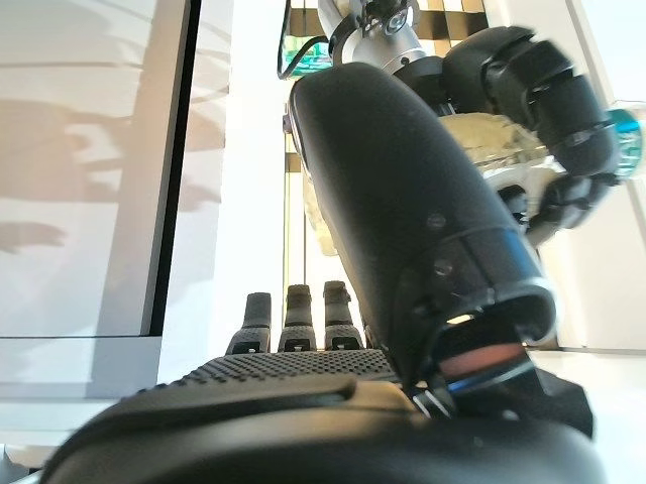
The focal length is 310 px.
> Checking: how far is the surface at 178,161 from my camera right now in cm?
About 31.3 centimetres
